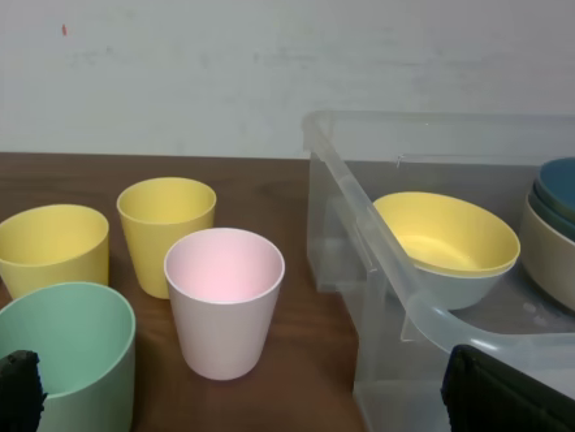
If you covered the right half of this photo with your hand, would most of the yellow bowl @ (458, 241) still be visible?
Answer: No
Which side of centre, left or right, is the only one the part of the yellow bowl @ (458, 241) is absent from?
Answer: Left
